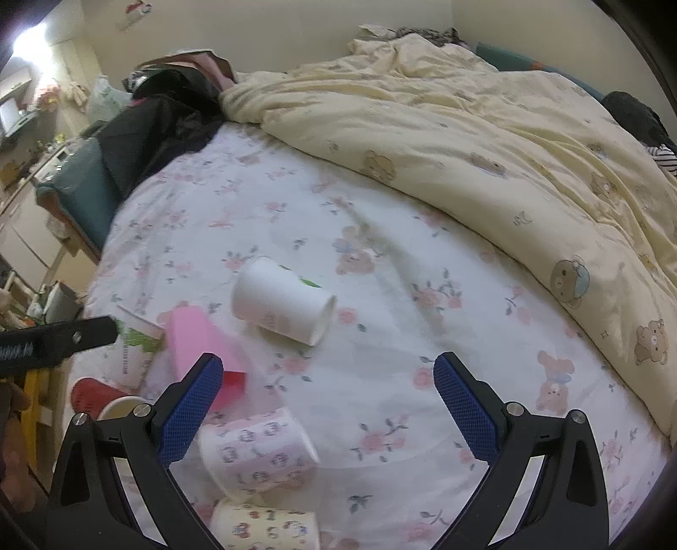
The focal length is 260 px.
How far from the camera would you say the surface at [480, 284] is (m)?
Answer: 0.239 m
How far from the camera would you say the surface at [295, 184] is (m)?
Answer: 0.406 m
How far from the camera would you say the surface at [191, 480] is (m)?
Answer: 0.170 m
